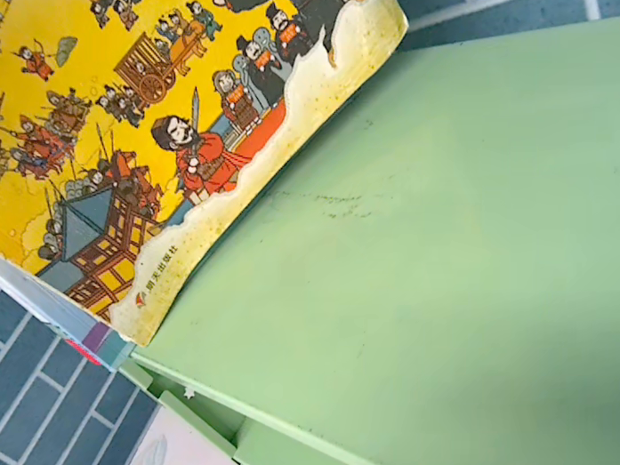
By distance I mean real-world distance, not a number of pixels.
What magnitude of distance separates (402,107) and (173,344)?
0.151 meters

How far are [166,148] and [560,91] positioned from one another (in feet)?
0.537

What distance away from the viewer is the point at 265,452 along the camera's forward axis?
407 mm

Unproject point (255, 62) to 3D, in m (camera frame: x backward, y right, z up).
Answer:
(-0.290, -0.024, 0.068)

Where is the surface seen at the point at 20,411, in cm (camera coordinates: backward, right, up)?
(-65.0, -32.1, -18.8)

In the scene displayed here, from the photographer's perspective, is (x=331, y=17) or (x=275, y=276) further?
(x=331, y=17)

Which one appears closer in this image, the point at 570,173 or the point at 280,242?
the point at 570,173

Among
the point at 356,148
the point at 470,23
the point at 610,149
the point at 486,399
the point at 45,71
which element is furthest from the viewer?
the point at 470,23

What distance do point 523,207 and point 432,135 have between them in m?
0.069

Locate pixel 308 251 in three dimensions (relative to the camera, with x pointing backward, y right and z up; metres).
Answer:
(-0.264, 0.000, -0.010)

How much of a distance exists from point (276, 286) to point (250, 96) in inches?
3.36

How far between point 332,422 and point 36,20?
0.173 meters

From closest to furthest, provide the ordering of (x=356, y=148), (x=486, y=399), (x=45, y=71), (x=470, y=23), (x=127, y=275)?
(x=486, y=399), (x=45, y=71), (x=127, y=275), (x=356, y=148), (x=470, y=23)

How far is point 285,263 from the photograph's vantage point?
10.49 inches

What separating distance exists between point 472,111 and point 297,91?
8.3 cm

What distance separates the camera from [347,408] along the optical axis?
19.1cm

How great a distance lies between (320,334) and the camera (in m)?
0.224

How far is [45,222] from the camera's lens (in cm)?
25.1

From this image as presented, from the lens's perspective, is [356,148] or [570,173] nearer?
[570,173]

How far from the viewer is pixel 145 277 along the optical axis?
0.913 feet

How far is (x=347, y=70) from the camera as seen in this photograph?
313 mm

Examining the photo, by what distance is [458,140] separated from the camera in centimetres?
26.0

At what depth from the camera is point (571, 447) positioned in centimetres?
14.5
